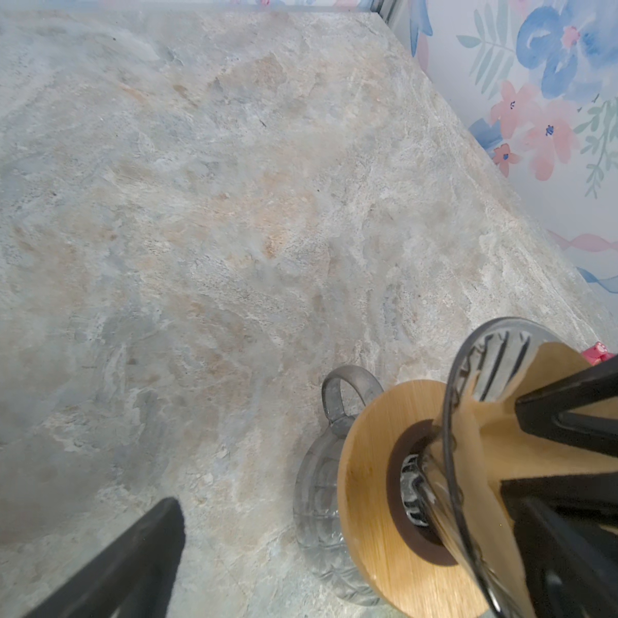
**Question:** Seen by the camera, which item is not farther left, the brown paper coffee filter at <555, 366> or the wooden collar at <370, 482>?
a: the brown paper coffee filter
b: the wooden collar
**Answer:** a

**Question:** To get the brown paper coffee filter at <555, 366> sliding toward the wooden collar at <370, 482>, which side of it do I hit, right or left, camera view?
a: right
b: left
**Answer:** a

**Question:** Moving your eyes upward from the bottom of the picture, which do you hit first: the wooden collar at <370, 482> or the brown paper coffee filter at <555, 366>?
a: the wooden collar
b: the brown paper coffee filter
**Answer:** a

